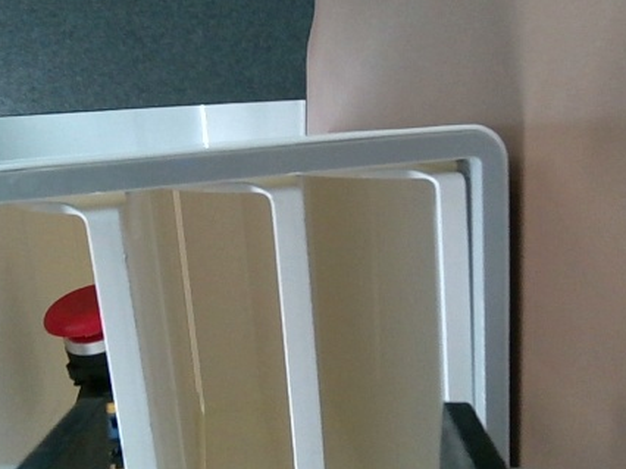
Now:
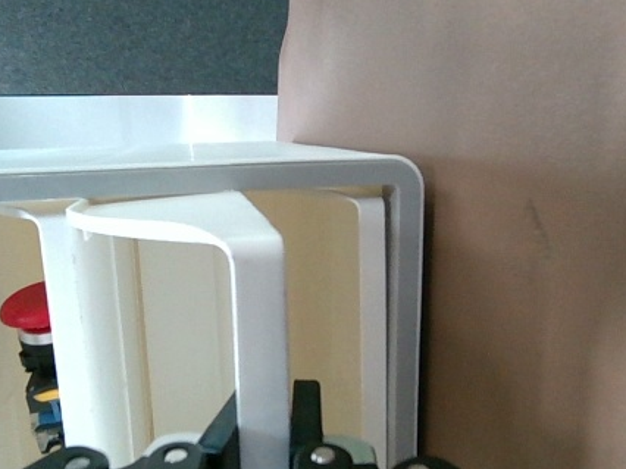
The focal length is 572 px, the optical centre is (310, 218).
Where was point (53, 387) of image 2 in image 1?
[108, 400]
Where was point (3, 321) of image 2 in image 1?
[48, 330]
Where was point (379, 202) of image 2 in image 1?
[458, 176]
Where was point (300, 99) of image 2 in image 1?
[336, 88]
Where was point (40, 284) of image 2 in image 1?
[87, 288]
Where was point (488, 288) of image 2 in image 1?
[604, 265]
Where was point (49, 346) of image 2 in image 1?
[100, 355]
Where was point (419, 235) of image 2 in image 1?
[504, 214]
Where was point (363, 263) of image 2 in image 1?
[442, 248]
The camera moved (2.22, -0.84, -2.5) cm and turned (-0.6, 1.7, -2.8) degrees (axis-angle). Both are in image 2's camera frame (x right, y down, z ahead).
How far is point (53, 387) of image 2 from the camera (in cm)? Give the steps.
Match in image 1: (108, 400)
Lens distortion: small
With the camera's turn undone = (108, 400) rotated by (0.6, -1.7, 2.8) degrees = (81, 385)
Parallax in x = 81 - 53 = 28 px
Pixels from centre = 81 - 310 = -229 px
Depth = (focal length * move right - pixels from centre * move ahead) / parallax = (572 * 2.22 - (-229) * (-2.5)) / 28 = (1269.84 - 572.5) / 28 = 697.34 / 28 = 24.9 cm
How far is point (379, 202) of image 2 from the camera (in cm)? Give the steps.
Match in image 1: (458, 176)
Lens distortion: small
With the camera's turn undone = (458, 176) rotated by (0.6, -1.7, 2.8) degrees = (442, 177)
Parallax in x = 442 - 379 = 63 px
Pixels from centre = 442 - 310 = 132 px
Depth = (focal length * move right - pixels from centre * move ahead) / parallax = (572 * 2.22 - 132 * (-2.5)) / 63 = (1269.84 - (-330)) / 63 = 1599.84 / 63 = 25.4 cm
